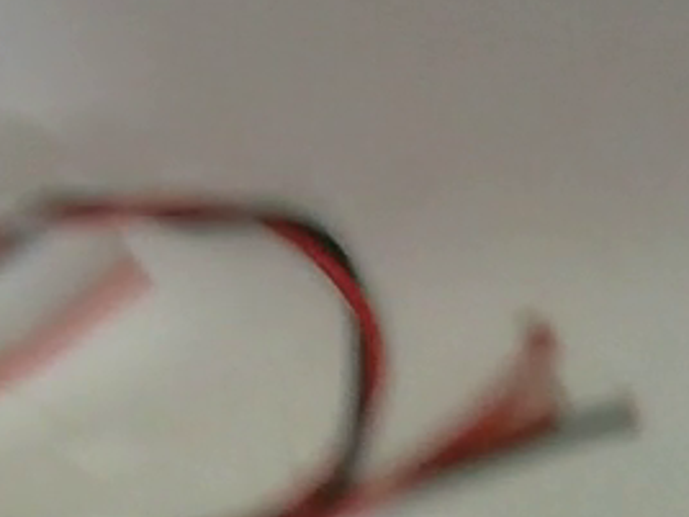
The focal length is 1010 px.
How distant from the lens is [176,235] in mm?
219

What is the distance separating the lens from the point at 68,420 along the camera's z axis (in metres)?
0.227

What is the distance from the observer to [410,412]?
19.9 cm

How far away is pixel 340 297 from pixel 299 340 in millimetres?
13

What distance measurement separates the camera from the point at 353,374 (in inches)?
8.01

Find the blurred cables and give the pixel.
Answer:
(158, 433)

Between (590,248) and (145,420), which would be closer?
(590,248)

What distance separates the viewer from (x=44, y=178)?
23.2cm

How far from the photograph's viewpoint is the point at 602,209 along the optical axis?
18.8 centimetres

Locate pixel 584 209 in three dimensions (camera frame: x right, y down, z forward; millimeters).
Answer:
(45, -9, 189)

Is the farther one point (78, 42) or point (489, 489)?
point (78, 42)

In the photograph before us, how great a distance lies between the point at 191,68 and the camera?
0.219 m

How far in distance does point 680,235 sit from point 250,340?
8.8cm

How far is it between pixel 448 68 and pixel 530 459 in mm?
77

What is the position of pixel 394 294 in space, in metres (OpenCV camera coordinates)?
(0.010, 0.007, 0.201)

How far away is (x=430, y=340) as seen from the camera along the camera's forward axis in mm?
198

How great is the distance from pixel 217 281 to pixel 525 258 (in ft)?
0.215

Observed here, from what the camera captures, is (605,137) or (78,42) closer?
(605,137)
